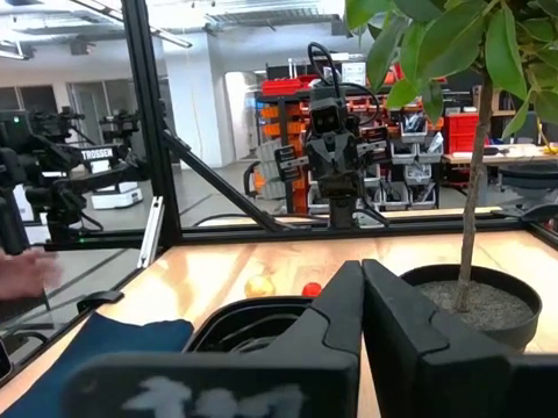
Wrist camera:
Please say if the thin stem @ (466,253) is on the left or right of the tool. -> Right.
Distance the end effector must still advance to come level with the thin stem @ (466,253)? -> Approx. 18.3 centimetres.
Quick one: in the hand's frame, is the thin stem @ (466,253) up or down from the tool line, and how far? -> Down by 8.8 centimetres.
